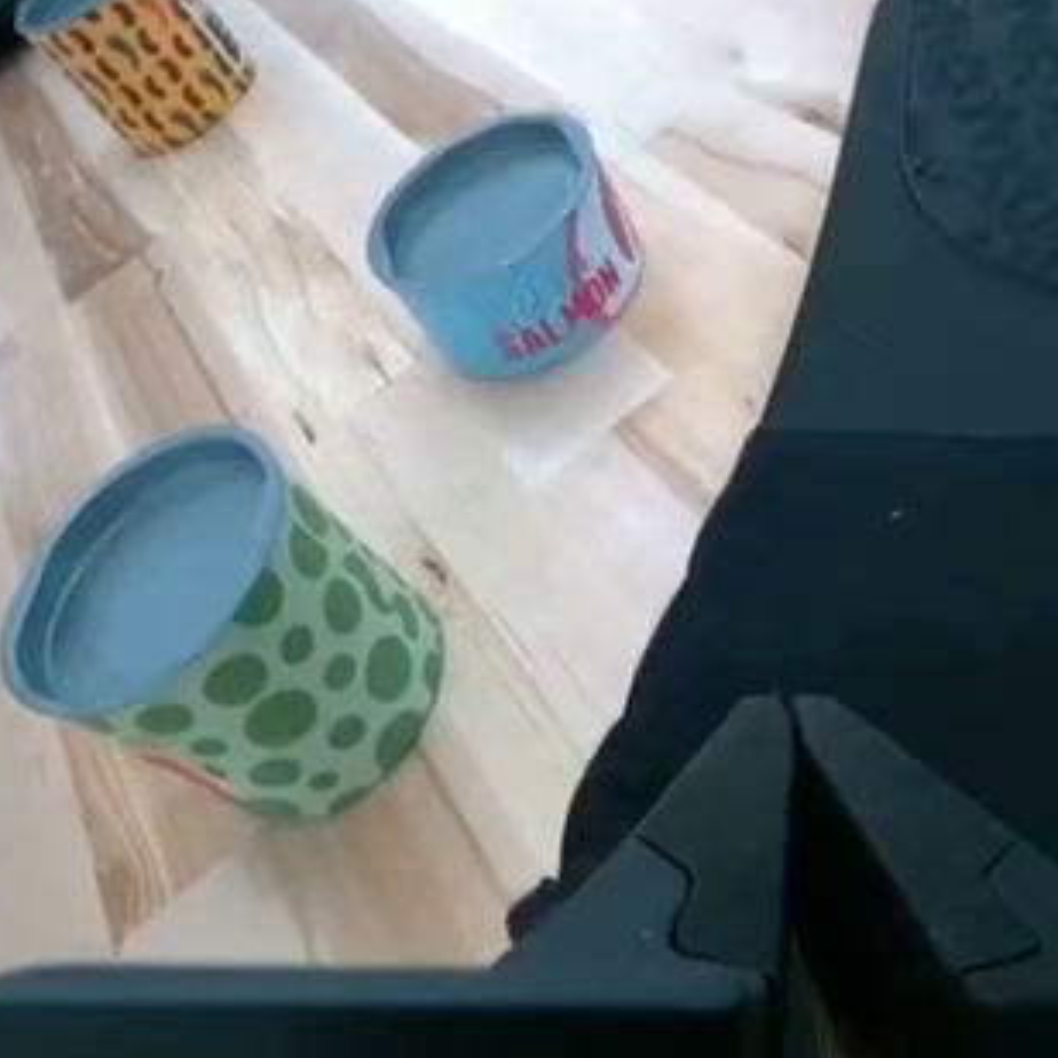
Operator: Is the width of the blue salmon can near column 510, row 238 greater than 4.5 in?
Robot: No
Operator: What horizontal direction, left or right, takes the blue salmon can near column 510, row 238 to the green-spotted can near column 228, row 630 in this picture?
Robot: Left
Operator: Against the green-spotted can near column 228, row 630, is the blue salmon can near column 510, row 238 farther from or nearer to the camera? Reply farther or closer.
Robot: Farther
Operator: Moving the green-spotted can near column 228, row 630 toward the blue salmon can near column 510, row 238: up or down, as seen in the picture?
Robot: Up
